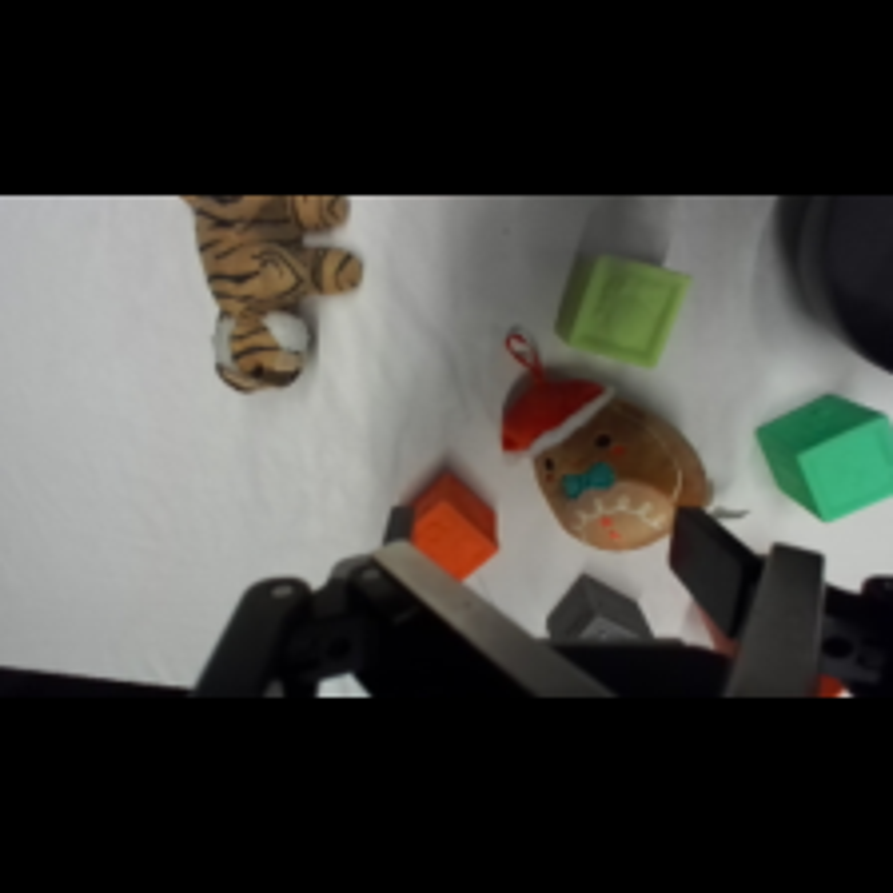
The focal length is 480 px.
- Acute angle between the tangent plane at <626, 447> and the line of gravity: 52°
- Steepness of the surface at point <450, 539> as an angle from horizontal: 1°
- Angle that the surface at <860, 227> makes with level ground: 2°
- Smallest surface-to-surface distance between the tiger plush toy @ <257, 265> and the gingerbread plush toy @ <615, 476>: 10.6cm
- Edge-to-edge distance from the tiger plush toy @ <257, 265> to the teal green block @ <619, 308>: 13.1cm
